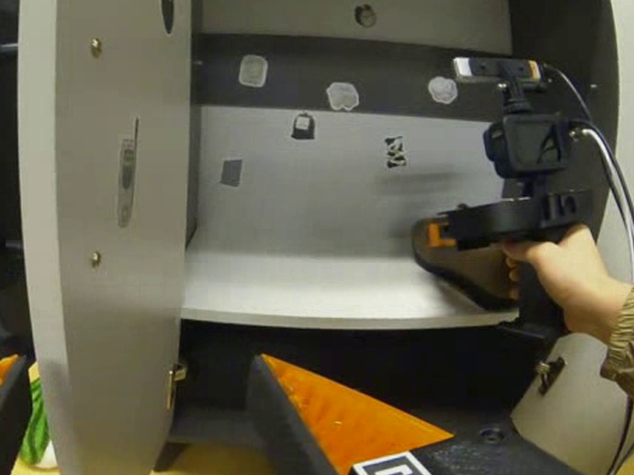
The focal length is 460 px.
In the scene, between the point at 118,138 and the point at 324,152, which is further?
the point at 324,152

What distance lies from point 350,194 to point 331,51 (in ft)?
0.800

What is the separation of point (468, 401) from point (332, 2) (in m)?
0.679

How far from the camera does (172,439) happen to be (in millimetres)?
465

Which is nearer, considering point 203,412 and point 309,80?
point 203,412

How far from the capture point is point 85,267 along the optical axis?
17.2cm

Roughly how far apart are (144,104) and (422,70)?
532mm

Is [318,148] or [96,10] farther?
[318,148]

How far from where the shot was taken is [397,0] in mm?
597

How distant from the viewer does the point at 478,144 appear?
697mm

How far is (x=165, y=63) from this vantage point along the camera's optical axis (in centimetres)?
25.8

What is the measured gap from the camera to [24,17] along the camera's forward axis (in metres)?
0.111

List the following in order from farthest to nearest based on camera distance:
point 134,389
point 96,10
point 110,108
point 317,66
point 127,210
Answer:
point 317,66
point 134,389
point 127,210
point 110,108
point 96,10

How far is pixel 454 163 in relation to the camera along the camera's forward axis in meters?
0.704

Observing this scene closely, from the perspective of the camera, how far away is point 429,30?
2.034 feet

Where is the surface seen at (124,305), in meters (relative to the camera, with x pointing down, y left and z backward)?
(0.047, 0.106, -0.237)

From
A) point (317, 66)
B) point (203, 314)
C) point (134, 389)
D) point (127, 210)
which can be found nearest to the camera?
point (127, 210)

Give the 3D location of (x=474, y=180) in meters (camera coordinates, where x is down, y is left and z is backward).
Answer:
(-0.093, -0.269, -0.720)

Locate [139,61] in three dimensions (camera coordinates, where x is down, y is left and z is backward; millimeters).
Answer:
(-107, 90, -209)

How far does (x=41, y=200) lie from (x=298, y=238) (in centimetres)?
57.6

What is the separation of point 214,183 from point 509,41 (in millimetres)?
557

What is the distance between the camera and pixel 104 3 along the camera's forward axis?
0.493ft
